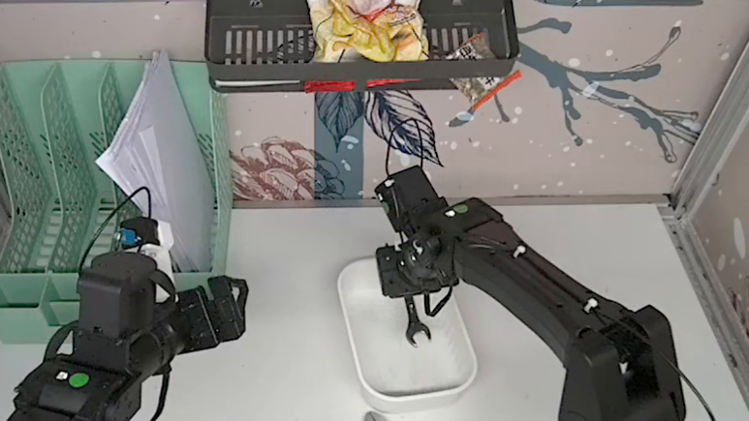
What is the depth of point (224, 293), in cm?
72.1
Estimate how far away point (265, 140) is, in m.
1.207
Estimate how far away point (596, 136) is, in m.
1.206
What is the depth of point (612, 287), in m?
1.111
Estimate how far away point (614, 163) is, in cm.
123.7
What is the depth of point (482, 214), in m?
0.755
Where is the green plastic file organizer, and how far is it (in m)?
(51, 124), 1.043 m
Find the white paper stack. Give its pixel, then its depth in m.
(162, 147), 0.956 m
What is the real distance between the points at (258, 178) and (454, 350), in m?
0.470
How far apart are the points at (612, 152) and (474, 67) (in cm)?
44.5
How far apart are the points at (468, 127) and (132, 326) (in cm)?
77.2
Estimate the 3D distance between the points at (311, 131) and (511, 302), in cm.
60.5
